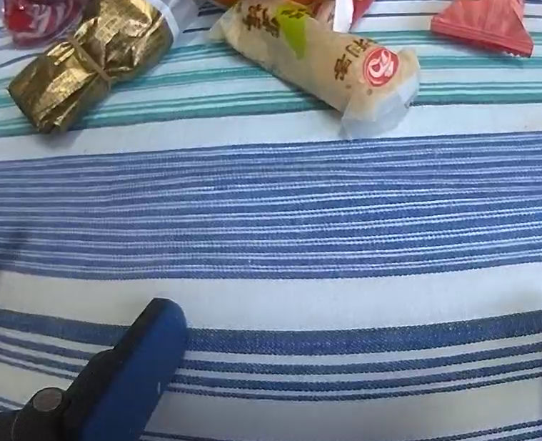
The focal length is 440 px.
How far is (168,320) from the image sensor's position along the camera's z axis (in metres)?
0.11

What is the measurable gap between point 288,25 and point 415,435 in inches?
5.35

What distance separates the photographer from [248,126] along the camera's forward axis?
0.16m

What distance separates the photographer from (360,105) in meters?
0.13

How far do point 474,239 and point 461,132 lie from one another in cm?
4.2

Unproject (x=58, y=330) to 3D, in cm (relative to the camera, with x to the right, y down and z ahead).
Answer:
(-6.9, 3.5, 12.7)

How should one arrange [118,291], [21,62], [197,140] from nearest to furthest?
[118,291], [197,140], [21,62]

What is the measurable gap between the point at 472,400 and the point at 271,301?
0.193 feet

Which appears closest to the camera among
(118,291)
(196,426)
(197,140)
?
(196,426)

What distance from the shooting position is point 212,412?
0.349 ft

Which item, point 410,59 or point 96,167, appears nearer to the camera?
point 410,59

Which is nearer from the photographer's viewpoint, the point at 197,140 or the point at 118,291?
the point at 118,291

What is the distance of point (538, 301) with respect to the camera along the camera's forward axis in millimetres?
103

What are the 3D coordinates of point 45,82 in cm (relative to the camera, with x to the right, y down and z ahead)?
(-9.9, -5.4, 16.4)

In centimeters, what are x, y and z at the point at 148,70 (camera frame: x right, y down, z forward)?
(-5.6, -6.4, 18.3)

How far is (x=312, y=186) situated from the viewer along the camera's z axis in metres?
0.14

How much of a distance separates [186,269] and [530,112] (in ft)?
0.43

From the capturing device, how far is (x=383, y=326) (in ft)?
0.36

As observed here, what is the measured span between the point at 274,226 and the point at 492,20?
0.12 metres

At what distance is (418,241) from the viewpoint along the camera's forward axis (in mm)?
120

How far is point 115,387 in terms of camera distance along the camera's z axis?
0.267 feet

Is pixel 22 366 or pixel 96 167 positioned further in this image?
pixel 96 167

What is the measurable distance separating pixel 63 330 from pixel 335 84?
0.385 feet
